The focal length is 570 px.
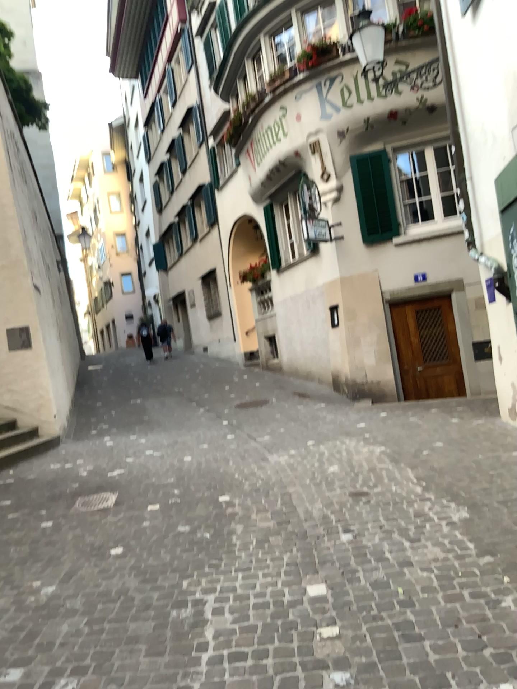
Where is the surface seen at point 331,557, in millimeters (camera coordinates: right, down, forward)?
(419, 1249, 3258)

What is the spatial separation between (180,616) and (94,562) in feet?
3.34

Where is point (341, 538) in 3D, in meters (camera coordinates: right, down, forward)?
(0.52, 1.24, 3.53)

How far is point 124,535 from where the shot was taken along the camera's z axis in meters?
4.01

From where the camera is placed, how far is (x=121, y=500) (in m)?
4.91

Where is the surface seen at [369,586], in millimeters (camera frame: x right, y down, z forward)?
(550, 1230, 2828)

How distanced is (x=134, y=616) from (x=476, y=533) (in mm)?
1943

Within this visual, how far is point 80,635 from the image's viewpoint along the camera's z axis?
2.67 m

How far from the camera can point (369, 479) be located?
4766 millimetres

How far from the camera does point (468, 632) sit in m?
2.35

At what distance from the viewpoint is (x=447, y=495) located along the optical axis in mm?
4047

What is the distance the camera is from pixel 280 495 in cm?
469

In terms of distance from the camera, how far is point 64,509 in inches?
190

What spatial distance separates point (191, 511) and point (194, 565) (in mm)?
1105

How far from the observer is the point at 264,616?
268 centimetres
